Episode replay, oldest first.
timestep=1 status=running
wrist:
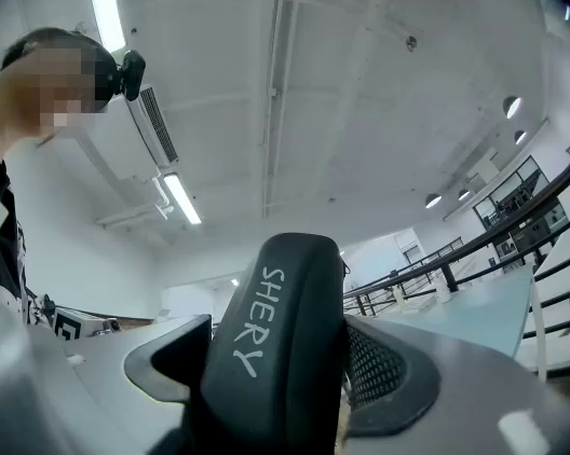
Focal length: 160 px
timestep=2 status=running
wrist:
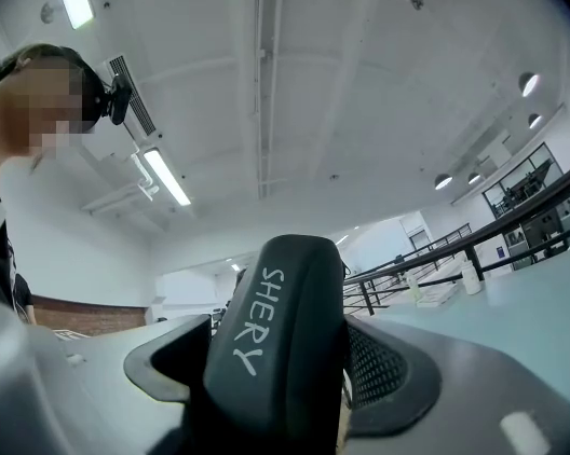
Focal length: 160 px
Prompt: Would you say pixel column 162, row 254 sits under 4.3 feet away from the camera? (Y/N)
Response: N

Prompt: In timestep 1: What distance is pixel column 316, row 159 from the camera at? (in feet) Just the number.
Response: 11.0

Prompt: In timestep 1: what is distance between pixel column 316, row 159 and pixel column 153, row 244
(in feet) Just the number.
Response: 14.1

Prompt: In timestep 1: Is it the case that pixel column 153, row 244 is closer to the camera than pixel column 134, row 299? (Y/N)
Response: N

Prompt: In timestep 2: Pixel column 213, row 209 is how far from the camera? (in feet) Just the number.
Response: 12.1

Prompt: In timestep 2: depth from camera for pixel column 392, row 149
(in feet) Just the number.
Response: 12.4

